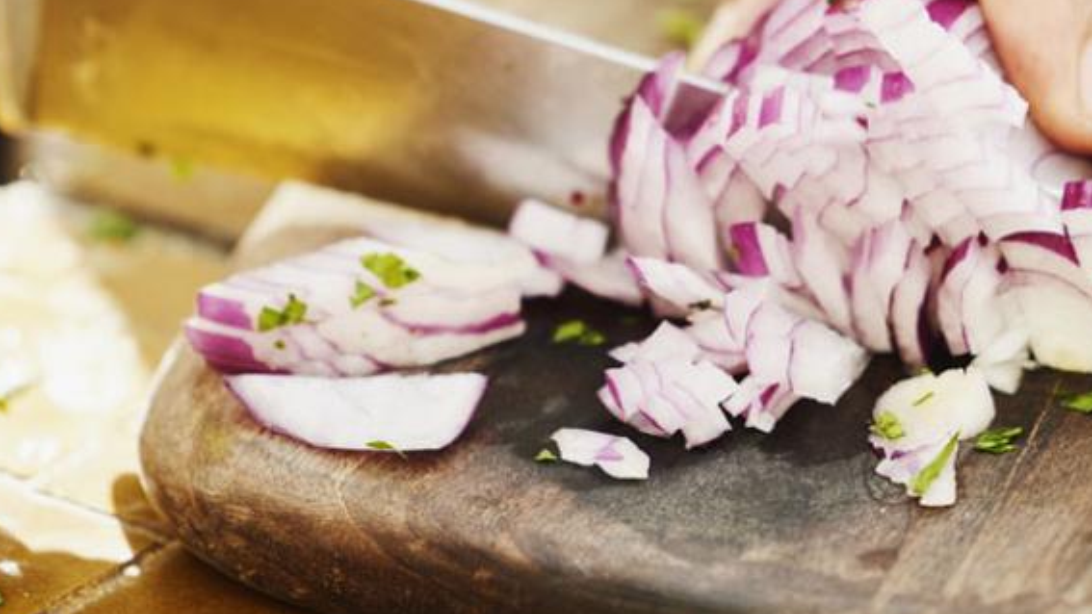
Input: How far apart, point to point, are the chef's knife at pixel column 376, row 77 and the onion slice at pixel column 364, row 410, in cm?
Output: My estimate is 5.2 cm.
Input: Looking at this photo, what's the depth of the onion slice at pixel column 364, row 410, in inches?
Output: Approximately 15.7 in.
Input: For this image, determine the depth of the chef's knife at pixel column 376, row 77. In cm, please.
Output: I'd estimate 43.4 cm.
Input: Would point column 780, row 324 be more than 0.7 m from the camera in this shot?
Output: No
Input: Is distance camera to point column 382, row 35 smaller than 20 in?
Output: Yes
